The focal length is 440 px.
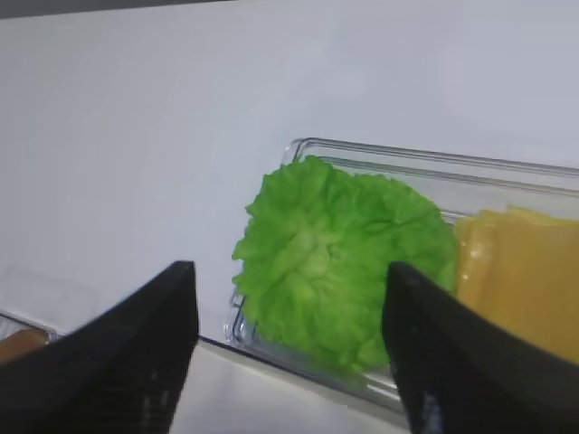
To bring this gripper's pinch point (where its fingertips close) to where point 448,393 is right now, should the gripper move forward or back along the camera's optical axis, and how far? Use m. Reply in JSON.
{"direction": "back", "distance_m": 0.044}

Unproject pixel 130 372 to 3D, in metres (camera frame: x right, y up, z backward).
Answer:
(-0.028, -0.030, -0.077)

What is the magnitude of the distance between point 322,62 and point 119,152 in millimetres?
222

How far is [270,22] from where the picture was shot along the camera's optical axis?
444mm

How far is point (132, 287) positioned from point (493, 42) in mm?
349

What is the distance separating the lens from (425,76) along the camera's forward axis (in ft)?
1.141

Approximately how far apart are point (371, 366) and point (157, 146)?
0.961 ft

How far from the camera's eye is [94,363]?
0.222ft

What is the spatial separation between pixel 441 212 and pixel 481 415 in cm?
22.2

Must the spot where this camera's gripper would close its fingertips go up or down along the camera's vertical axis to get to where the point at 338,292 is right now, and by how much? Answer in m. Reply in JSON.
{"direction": "down", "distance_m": 0.028}

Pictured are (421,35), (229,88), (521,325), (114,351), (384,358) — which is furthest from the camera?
(229,88)

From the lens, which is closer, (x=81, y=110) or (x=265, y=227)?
(x=265, y=227)

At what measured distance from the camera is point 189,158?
16.18 inches

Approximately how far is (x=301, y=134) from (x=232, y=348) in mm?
180

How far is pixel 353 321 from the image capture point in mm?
258

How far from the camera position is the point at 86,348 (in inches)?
2.89

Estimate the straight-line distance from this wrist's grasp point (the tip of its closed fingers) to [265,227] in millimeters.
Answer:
124

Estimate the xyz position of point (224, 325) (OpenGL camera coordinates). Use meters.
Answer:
(-0.050, -0.091, -0.328)

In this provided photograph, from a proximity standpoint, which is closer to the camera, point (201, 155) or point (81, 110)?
point (201, 155)

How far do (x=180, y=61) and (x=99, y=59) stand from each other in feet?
0.416

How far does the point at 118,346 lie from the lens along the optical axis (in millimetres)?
74

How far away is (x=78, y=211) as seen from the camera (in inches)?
17.26

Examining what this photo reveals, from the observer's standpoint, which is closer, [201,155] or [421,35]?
[421,35]

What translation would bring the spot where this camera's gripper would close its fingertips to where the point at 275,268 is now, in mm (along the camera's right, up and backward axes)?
(-9, -12, -126)

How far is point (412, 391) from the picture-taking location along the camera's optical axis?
9.9 centimetres

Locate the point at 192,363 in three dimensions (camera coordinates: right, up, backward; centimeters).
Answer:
(-7.2, -11.6, -32.0)

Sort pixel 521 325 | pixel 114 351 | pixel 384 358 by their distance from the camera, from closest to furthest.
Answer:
pixel 114 351
pixel 521 325
pixel 384 358
